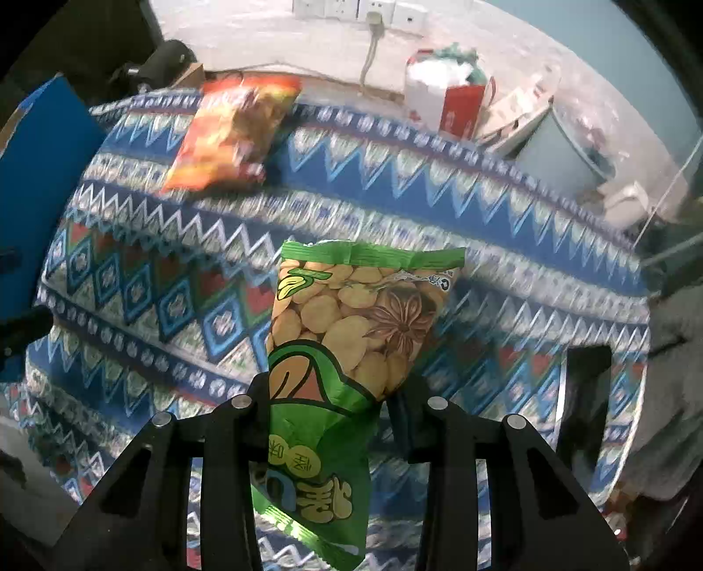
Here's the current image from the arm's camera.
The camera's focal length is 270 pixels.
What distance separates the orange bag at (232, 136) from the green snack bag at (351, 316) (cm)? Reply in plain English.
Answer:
Around 11.4 centimetres, point to point.
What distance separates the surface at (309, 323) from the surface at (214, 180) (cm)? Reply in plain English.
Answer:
Around 10.2 centimetres, point to point.
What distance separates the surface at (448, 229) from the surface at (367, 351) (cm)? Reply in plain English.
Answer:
Around 13.0 centimetres, point to point.
